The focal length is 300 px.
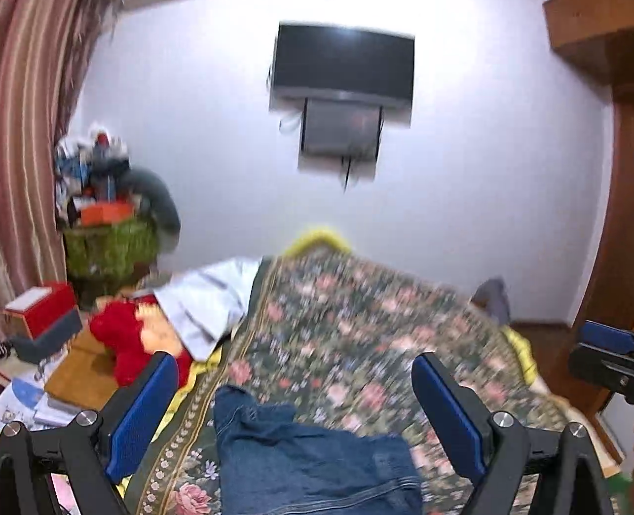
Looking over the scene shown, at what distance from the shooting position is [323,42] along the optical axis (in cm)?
131.3

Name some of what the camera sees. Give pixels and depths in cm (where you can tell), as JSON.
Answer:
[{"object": "green basket", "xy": [109, 250], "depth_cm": 127.8}, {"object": "floral bedspread", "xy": [366, 328]}, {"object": "wooden wardrobe", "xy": [627, 176]}, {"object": "TV", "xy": [343, 67], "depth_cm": 135.8}, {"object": "white garment", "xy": [204, 303], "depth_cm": 73.9}, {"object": "red plush toy", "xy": [130, 339], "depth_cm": 52.9}]

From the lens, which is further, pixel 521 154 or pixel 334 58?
pixel 521 154

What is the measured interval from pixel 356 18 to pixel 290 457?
190.0 cm

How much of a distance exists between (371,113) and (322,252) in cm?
81.8

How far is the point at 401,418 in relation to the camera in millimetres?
479

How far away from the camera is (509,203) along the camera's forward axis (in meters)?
1.610

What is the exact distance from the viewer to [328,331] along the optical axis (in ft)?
2.461

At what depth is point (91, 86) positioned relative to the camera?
4.554 ft

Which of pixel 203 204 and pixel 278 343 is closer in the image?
pixel 278 343

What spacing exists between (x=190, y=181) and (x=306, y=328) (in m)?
1.295

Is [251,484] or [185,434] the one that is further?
[185,434]

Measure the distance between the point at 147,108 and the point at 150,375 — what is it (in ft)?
6.372

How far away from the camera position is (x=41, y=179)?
43.02 inches

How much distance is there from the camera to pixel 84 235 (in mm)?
1231

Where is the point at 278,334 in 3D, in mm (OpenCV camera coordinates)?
(-91, 181, 693)

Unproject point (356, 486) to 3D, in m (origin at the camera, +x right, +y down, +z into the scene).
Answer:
(0.052, 0.267, 0.281)

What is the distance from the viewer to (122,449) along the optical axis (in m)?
0.056
